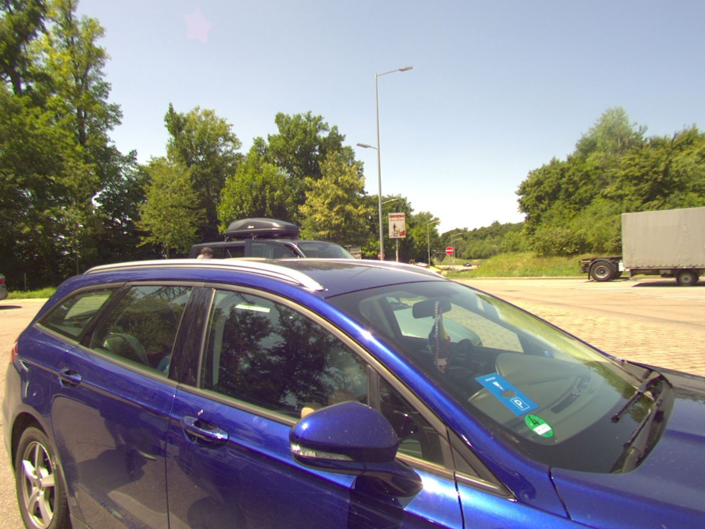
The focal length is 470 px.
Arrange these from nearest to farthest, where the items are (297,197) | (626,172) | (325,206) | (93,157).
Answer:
1. (325,206)
2. (93,157)
3. (626,172)
4. (297,197)

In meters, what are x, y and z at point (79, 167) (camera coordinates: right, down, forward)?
(-17.52, -6.05, 28.33)

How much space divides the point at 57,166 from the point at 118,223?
47.2 feet

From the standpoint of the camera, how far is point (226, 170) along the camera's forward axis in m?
49.6

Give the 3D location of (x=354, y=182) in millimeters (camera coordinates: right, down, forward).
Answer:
(28, -4163, 24235)

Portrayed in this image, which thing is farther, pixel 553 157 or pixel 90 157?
pixel 553 157

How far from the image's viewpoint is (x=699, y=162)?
3803cm

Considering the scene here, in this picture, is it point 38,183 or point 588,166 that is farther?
point 588,166

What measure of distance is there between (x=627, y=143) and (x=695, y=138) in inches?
210

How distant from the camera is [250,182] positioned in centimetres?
3434

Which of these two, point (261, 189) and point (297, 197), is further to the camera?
point (297, 197)

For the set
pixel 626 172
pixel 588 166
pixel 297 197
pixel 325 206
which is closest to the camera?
pixel 325 206

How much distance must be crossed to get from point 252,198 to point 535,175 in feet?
97.6

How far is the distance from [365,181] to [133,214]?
22.0 m

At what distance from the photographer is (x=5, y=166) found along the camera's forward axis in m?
26.0

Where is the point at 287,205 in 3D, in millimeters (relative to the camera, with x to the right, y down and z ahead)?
(-5091, -4408, 35632)

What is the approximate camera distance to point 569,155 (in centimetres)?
5158

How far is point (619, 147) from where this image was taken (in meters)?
44.9

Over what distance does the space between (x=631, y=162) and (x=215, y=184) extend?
124ft

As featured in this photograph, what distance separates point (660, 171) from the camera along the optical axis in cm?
3643

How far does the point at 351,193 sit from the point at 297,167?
52002 mm

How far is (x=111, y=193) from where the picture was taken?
3668 centimetres

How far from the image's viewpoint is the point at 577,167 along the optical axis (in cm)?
4855
